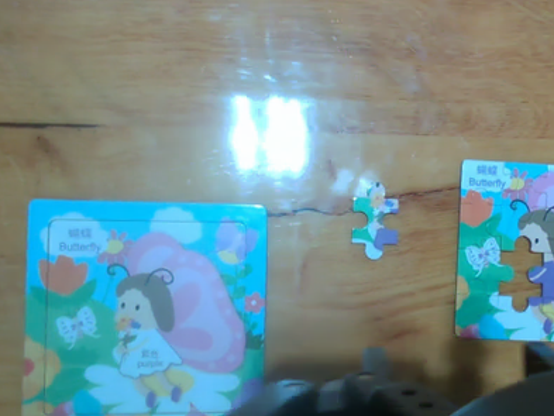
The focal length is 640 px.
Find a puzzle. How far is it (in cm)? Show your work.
Position in the image: (372, 205)
Endpoints: (373, 258), (376, 182)
Span in the image = √((376 − 373)² + (258 − 182)²) = 76 px
Real span ≈ 5.1 cm
Depth = focal length × real span ÷ span in the image = 640 × 5.1 ÷ 76 = 42.9 cm
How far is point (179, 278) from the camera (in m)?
0.411
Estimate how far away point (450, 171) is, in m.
0.435
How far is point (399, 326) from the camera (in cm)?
42.8
